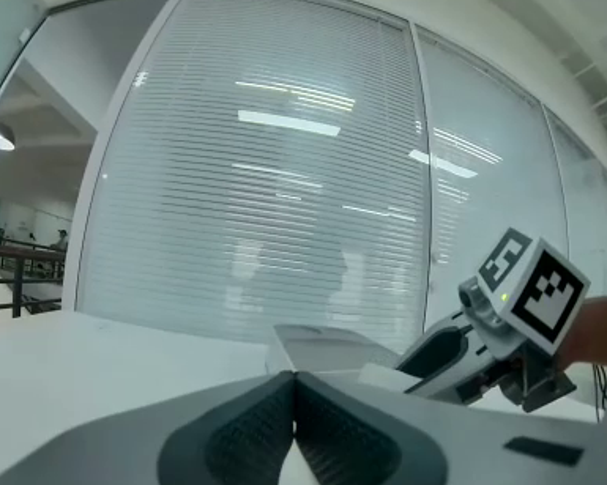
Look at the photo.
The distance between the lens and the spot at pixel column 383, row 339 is 68 centimeters.
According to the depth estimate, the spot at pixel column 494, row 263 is 18 centimeters from the camera.
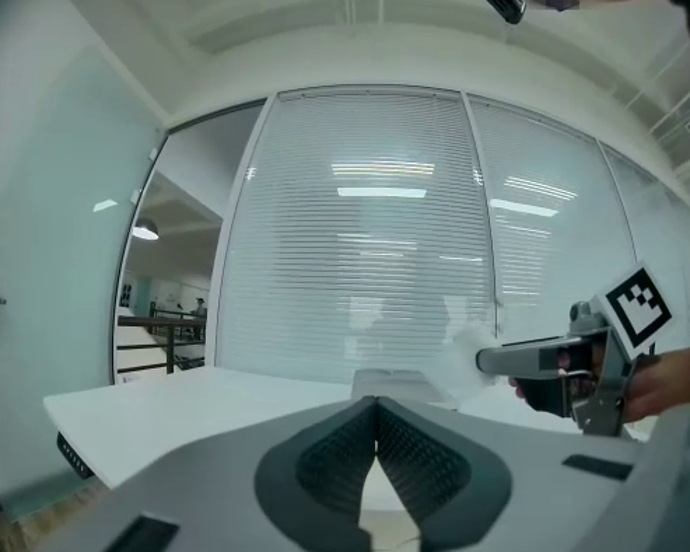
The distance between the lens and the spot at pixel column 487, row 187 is 75 centimeters.
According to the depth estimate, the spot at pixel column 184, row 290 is 323 centimeters from the camera.
